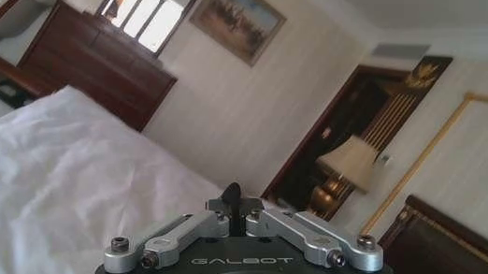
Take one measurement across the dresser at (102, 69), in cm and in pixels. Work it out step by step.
True span ≈ 113.1 cm
Endpoints: (39, 29), (158, 105)
Span in pixels = √((158 − 39)² + (105 − 29)²) = 141 px
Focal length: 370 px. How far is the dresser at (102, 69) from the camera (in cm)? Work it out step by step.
Depth = focal length × true span / span in pixels = 370 × 113.1 / 141 = 296.8 cm
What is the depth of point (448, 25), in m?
2.952
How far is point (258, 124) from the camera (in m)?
3.911
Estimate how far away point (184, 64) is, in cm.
364.0
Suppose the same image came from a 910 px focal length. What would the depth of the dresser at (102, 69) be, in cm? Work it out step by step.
Depth = focal length × true span / span in pixels = 910 × 113.1 / 141 = 729.9 cm
